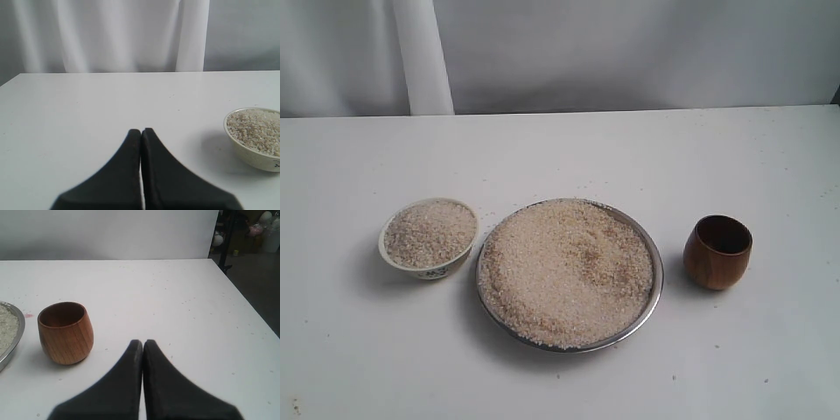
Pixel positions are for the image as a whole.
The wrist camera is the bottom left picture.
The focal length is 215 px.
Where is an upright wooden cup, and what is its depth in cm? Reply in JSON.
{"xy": [66, 334], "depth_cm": 29.5}
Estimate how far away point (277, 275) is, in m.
2.176
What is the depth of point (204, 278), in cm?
59.2
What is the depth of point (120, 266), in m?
0.651
